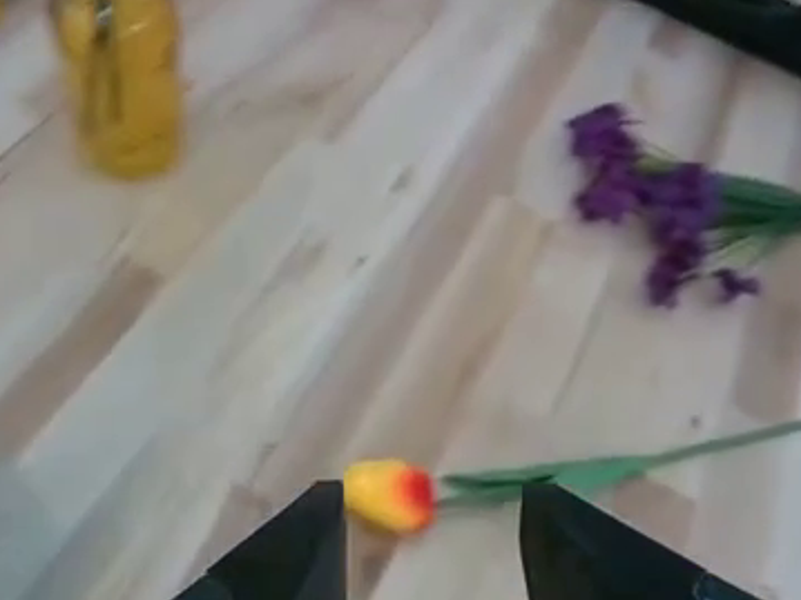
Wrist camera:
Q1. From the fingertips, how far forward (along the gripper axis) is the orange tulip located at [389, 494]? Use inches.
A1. approx. 7.9 inches

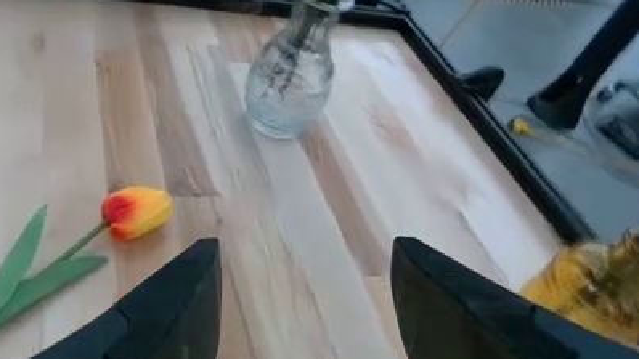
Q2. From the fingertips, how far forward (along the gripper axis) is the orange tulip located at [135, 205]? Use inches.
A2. approx. 8.7 inches

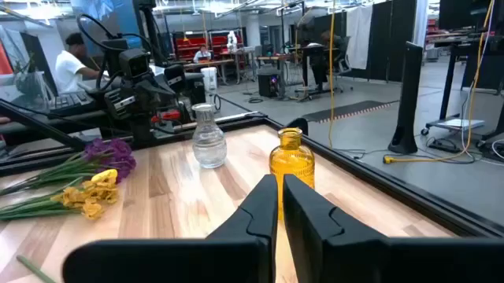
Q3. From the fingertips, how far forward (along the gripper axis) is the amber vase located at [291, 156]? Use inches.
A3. approx. 8.5 inches

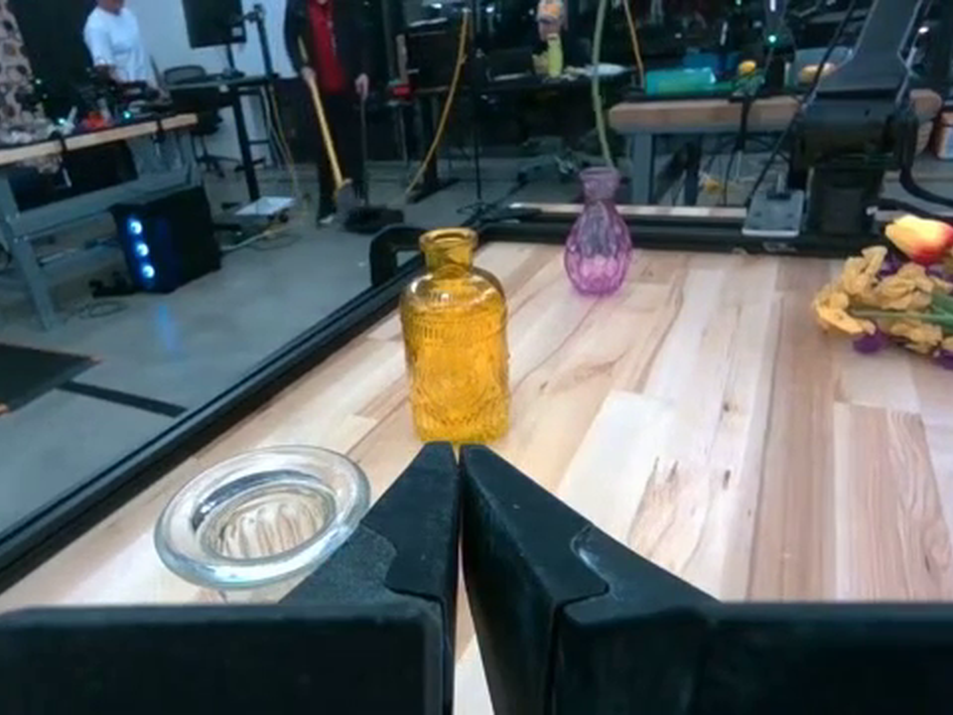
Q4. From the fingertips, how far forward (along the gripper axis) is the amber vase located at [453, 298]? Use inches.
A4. approx. 10.3 inches

